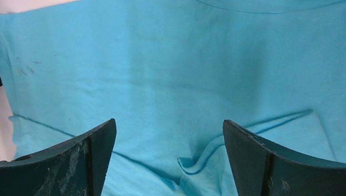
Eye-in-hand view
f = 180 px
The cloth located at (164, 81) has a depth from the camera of 22.1 cm.
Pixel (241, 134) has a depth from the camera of 11.1 cm.
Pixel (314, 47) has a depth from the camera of 15.6 cm.
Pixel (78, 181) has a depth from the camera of 8.8 cm.
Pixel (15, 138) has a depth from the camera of 39.3 cm.
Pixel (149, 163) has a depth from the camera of 25.4 cm.
